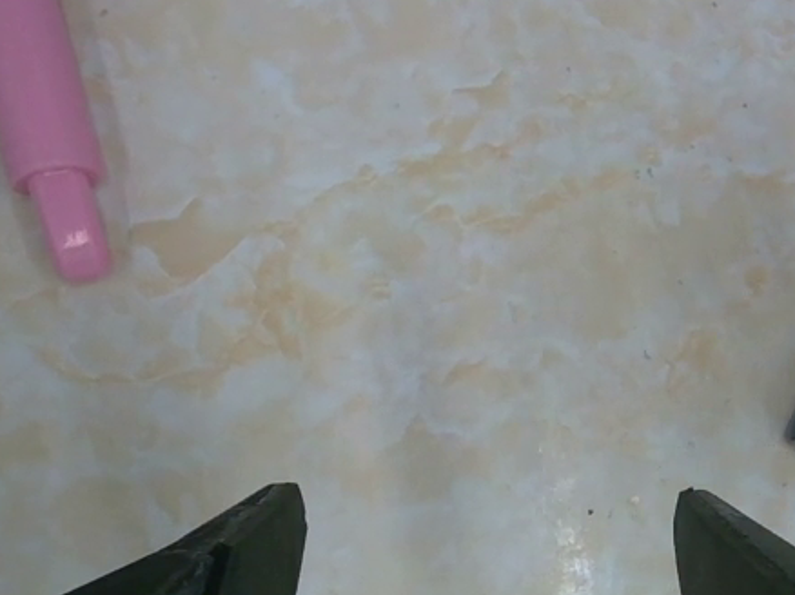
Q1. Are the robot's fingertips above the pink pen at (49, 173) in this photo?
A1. no

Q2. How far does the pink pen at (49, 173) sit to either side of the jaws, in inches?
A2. 6.0 inches left

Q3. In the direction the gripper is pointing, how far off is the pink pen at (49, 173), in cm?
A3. 15.7 centimeters

